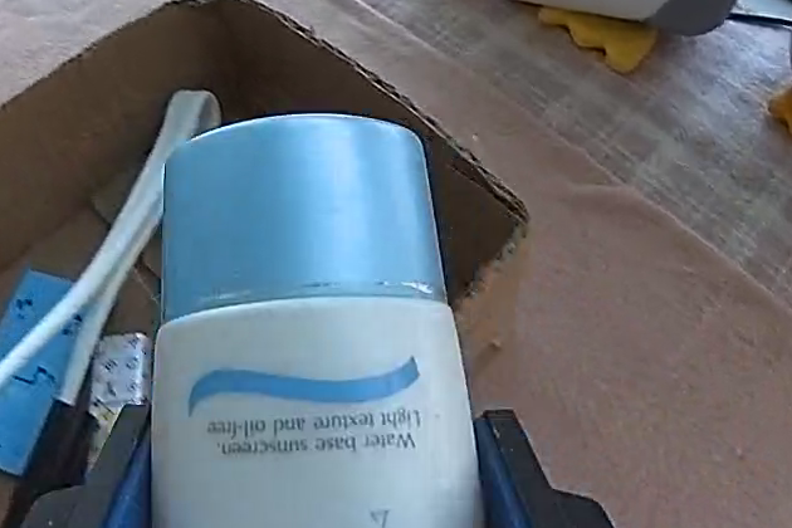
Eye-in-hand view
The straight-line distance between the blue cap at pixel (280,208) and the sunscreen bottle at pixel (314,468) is 3.5 centimetres.
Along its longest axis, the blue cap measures 3.9 centimetres.
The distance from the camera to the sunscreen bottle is 9.2 centimetres.
